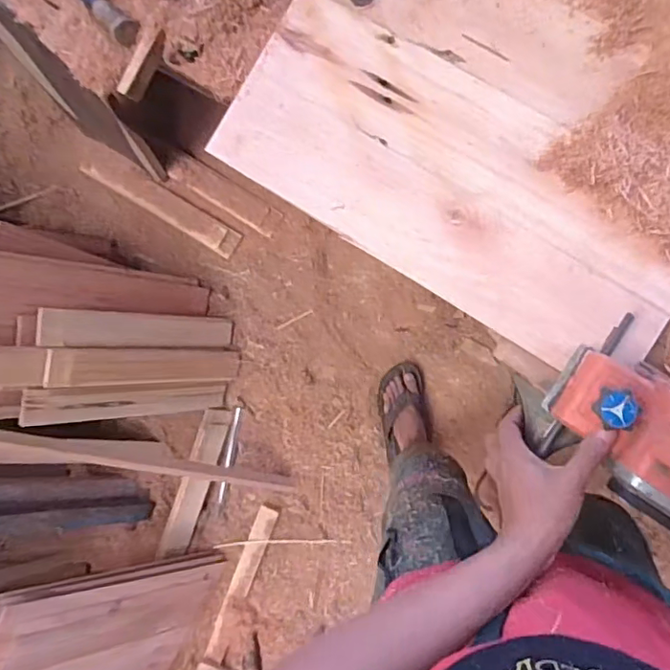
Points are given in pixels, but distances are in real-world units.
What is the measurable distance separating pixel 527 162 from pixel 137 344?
1.131 metres

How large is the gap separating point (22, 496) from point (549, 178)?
1.693 meters

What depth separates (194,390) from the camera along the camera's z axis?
1560 mm

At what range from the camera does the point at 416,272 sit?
557mm

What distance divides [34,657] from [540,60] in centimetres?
160.9

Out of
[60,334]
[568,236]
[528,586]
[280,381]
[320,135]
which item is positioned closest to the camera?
[528,586]

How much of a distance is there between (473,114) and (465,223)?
11.9 cm

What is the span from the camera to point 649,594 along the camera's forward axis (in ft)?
1.734

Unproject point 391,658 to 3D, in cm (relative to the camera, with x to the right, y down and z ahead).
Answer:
(4.3, 22.6, 38.7)

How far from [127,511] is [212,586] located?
368 millimetres

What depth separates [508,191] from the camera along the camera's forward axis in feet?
1.750

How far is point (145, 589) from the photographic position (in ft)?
4.995

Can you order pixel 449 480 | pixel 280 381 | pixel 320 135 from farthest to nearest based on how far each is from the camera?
pixel 280 381 → pixel 449 480 → pixel 320 135

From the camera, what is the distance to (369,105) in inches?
22.85

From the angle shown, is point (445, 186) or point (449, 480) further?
point (449, 480)

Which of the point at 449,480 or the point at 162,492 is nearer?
the point at 449,480

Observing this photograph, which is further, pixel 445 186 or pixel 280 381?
pixel 280 381

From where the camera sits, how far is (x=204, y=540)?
166.8 cm

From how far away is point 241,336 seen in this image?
1.592 metres

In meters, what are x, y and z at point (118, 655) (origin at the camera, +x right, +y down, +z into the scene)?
(-0.569, 0.864, 1.613)

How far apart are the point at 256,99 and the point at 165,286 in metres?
1.044

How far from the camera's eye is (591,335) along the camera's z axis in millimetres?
509

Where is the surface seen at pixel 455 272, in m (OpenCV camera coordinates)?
(0.127, -0.066, 0.547)
